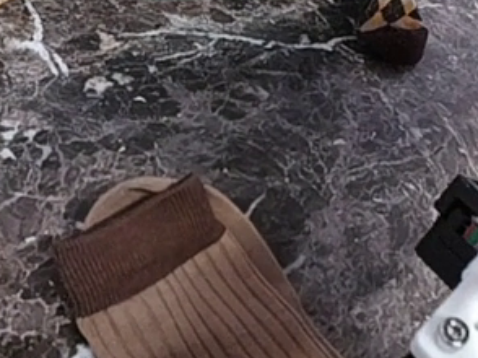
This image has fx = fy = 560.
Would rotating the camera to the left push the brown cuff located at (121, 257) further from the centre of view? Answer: no
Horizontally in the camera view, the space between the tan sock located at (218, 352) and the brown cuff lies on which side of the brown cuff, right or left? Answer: right
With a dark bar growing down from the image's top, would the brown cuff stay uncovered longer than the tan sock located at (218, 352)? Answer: no
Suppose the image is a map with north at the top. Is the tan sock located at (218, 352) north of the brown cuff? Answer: no
